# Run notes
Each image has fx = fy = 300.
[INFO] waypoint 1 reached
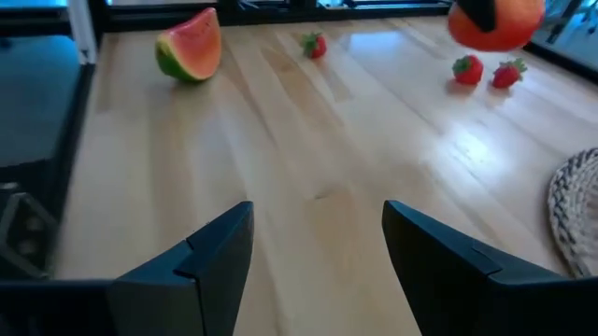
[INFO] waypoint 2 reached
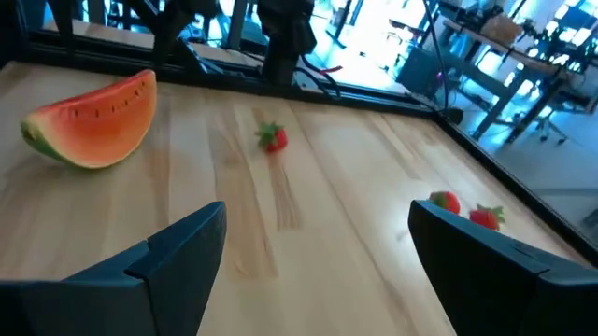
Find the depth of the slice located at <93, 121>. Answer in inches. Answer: Around 10.1 inches
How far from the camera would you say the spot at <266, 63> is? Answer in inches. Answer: Around 19.8 inches
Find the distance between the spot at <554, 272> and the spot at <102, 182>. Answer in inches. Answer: Around 12.5 inches
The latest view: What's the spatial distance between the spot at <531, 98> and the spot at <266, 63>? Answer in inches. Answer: Around 147.7 inches
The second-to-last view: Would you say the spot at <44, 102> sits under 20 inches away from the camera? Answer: Yes
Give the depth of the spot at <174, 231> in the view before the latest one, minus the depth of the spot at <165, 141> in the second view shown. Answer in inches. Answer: -4.6 inches
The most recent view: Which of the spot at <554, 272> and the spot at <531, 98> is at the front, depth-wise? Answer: The spot at <554, 272>
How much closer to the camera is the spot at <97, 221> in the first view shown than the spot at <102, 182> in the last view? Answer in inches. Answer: 1.7 inches
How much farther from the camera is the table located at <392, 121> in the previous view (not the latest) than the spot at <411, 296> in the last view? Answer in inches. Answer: 3.3 inches
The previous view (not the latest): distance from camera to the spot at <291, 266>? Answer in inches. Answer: Around 8.6 inches
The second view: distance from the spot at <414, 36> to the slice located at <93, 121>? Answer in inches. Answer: Around 156.3 inches
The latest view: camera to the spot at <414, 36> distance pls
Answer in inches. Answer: Around 141.3 inches
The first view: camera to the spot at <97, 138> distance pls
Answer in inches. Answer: Around 11.9 inches
